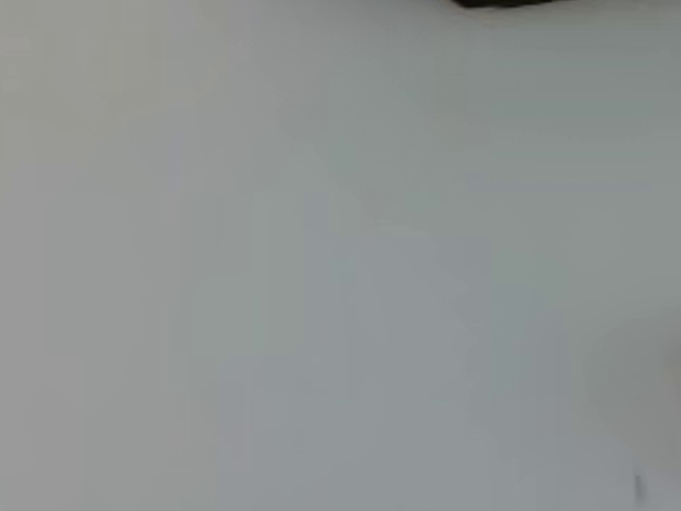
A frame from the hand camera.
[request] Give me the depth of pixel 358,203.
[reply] 49.6 cm
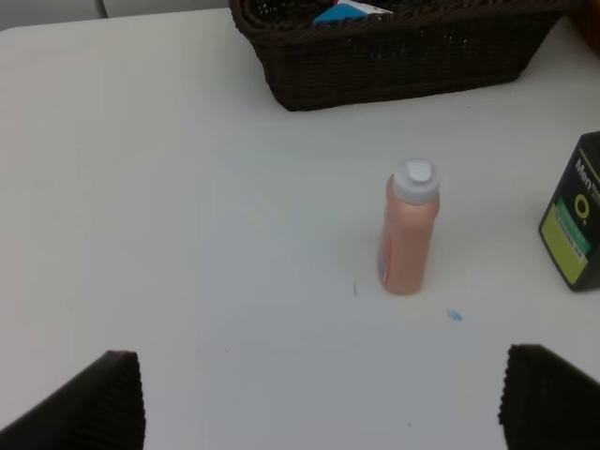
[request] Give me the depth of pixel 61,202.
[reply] 48.4 cm
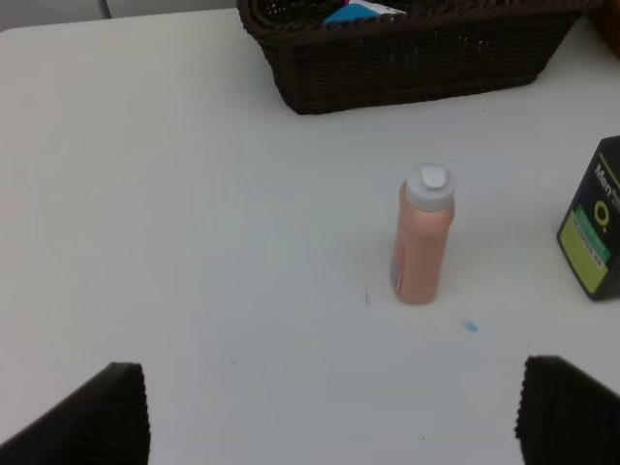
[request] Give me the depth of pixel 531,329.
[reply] 41.1 cm
